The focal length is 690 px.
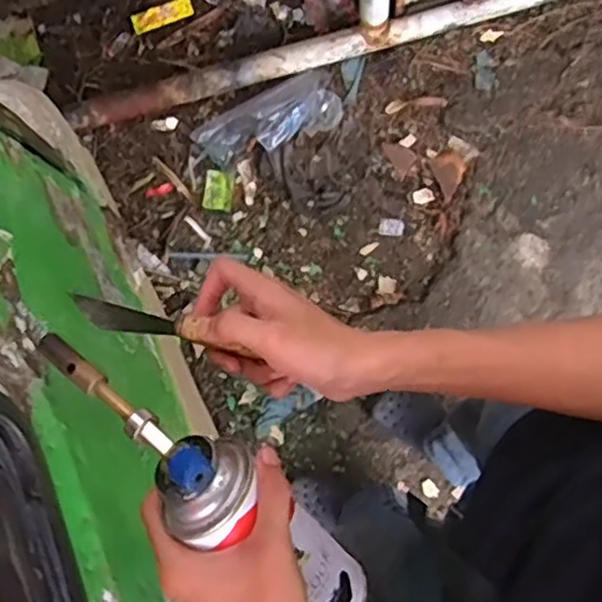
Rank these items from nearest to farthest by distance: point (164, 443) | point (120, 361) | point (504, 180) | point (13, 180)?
point (164, 443) < point (13, 180) < point (120, 361) < point (504, 180)

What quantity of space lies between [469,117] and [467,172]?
110 mm

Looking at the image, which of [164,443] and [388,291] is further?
[388,291]

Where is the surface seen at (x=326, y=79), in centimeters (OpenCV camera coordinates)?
(5.1, -44.7, 135.8)

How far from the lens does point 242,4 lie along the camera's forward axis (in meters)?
1.336

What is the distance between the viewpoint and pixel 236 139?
1.374 m

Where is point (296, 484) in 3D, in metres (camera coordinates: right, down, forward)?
(-0.008, 0.328, 1.283)

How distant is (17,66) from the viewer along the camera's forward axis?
1.351 meters

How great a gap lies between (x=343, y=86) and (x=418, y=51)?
0.165 metres

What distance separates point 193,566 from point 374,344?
16.9cm

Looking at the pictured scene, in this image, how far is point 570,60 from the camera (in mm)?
1335

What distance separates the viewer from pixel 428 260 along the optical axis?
136.5 centimetres

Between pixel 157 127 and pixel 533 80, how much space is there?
2.495 ft

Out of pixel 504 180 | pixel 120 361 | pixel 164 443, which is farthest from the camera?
pixel 504 180

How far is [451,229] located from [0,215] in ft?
3.355

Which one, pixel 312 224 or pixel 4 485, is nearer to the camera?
pixel 4 485

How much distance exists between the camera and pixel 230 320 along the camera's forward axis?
44.2cm

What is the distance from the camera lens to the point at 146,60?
53.38 inches

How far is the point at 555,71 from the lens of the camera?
4.462 feet

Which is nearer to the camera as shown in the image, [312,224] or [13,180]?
[13,180]

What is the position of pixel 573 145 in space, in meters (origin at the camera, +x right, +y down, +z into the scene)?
(0.548, -0.314, 1.359)

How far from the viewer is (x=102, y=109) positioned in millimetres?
1295

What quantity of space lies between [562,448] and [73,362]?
13.35 inches
